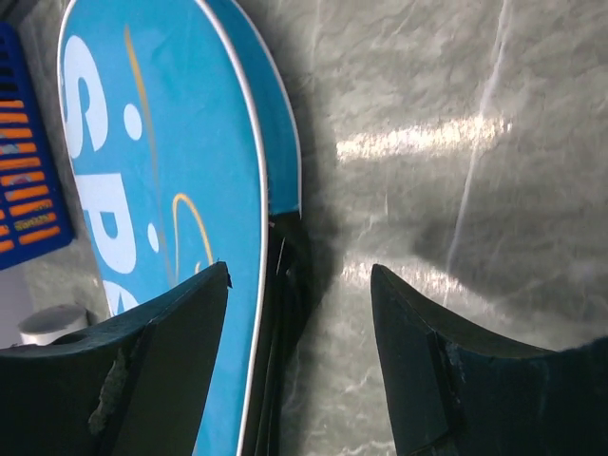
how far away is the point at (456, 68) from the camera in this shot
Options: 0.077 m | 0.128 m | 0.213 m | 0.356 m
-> 0.128 m
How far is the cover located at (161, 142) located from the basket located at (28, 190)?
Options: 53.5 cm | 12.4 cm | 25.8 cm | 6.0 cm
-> 25.8 cm
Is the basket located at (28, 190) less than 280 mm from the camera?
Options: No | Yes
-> No
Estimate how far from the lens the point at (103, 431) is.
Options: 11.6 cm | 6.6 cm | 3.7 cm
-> 6.6 cm
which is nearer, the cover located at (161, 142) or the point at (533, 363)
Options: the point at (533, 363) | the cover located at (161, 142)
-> the point at (533, 363)
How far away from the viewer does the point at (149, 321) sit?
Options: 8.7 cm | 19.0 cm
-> 8.7 cm
